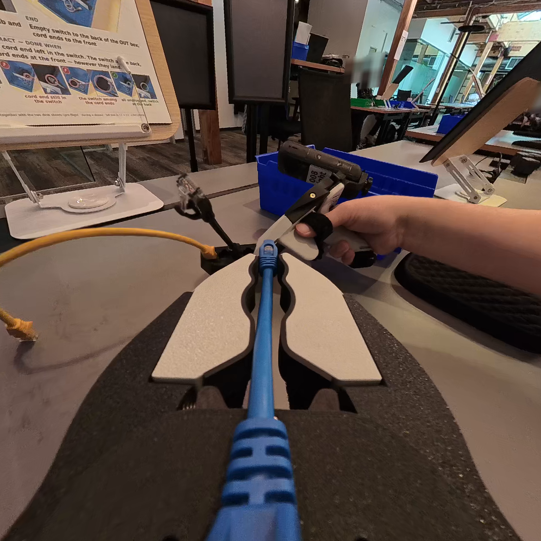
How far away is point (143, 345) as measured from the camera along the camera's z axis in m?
0.072

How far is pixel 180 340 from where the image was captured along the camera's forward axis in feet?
0.242

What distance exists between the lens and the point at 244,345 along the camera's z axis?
7.3 cm

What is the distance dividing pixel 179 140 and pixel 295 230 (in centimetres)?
462.1

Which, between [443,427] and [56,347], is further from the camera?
[56,347]

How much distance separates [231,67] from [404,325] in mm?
949

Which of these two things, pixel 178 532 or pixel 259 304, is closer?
pixel 178 532

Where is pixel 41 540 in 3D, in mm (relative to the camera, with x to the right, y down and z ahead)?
(-36, 43, 36)

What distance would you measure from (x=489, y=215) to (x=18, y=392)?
0.435m

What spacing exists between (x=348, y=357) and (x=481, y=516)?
37mm

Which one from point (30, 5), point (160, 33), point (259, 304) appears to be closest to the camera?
point (259, 304)

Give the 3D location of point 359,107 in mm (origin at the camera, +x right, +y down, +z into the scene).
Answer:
(1400, -2575, 3585)

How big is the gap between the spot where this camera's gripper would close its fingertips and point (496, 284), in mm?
346

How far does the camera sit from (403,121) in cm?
456.4

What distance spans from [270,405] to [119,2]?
529 mm

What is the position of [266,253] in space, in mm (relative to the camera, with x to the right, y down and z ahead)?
(-3, -10, 136)

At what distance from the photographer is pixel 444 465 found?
0.157 ft

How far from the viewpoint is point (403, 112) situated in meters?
3.983

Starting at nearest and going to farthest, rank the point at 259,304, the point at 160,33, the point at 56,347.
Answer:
the point at 259,304 → the point at 56,347 → the point at 160,33

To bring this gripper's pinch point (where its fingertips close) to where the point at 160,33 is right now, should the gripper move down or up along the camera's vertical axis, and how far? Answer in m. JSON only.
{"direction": "up", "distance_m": 0.816}

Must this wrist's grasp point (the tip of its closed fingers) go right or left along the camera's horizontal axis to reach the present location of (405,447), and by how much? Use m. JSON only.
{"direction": "right", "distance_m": 0.029}

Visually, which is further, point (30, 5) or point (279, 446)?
point (30, 5)

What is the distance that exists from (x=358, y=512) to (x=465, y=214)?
266 millimetres

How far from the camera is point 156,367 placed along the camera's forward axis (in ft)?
0.216

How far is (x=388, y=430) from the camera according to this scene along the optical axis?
1.97 inches

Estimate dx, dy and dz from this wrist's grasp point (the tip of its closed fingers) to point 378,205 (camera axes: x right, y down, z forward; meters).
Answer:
(0.117, -0.062, 0.099)

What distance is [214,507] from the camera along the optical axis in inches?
1.55
